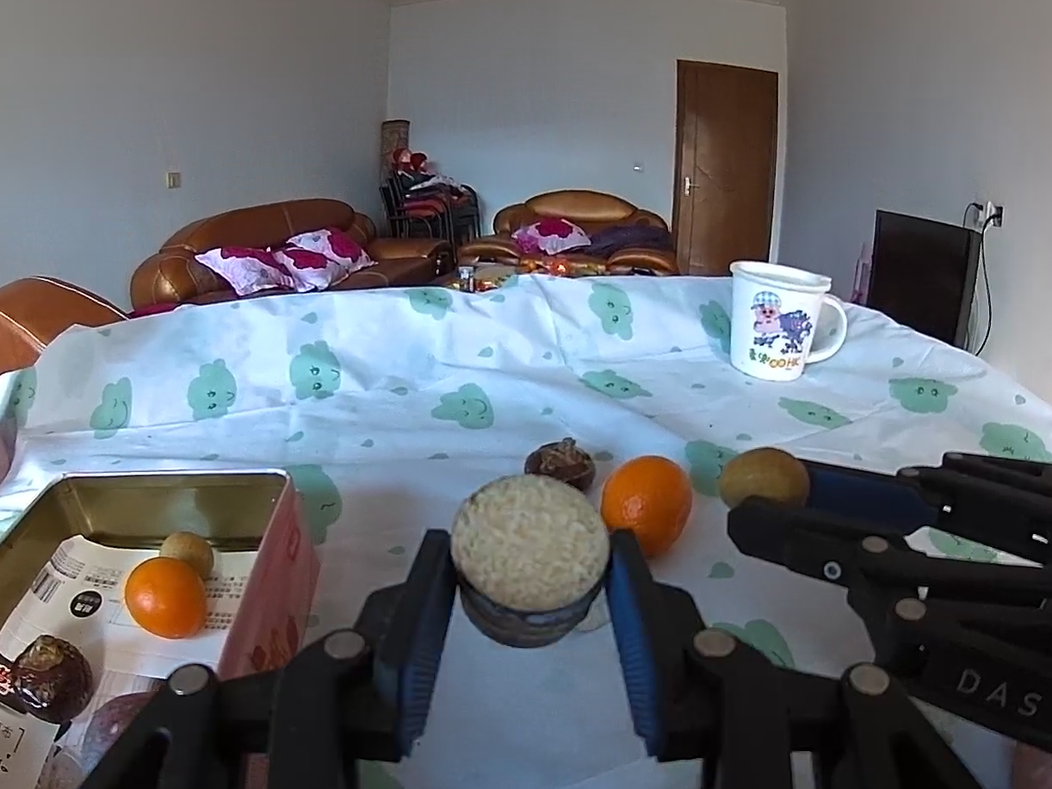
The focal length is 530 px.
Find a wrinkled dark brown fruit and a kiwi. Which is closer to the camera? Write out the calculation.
Wrinkled dark brown fruit: pixel (566, 462), depth ≈ 27.7 cm
Kiwi: pixel (770, 474), depth ≈ 14.7 cm
Comparison: 14.7 < 27.7
Answer: kiwi
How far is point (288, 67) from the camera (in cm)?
283.5
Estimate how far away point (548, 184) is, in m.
4.194
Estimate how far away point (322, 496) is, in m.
0.271
